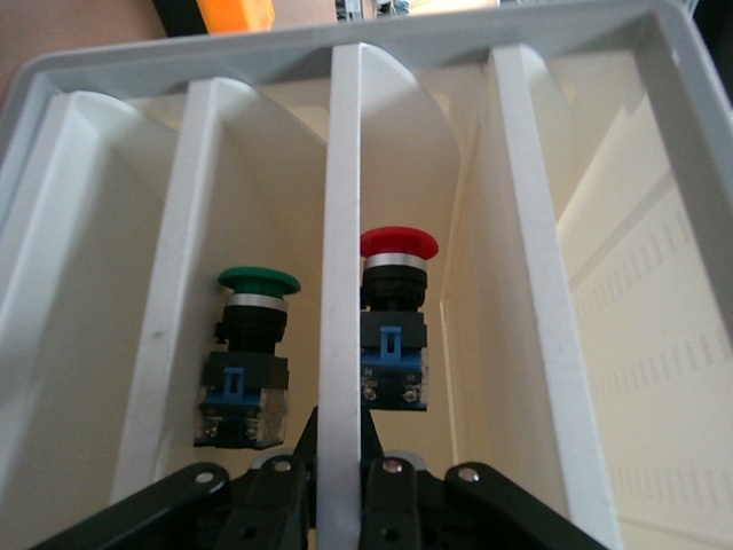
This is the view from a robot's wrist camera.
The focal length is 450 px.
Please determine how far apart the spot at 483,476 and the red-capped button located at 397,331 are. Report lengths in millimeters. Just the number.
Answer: 78
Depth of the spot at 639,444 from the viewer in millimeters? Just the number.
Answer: 217
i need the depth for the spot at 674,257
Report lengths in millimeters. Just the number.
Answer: 181
